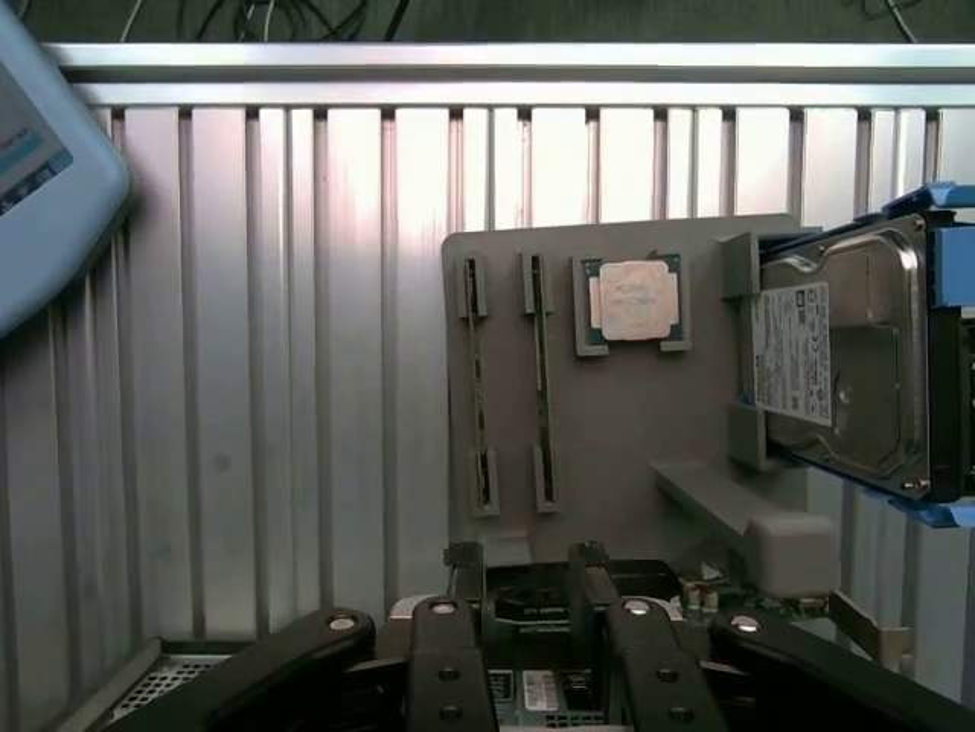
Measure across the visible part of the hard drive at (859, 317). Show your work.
Real size ≈ 10.5 cm
Opposite edges: (859, 220), (859, 482)
Apparent size = 482 − 220 = 262 px
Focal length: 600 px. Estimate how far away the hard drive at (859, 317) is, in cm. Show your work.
Depth = focal length × real size / apparent size = 600 × 10.5 / 262 = 24.0 cm
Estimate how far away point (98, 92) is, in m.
0.349
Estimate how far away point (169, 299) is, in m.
0.353
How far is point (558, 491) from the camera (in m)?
0.330
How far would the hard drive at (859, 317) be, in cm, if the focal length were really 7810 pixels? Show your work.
Depth = focal length × real size / apparent size = 7810 × 10.5 / 262 = 313.0 cm
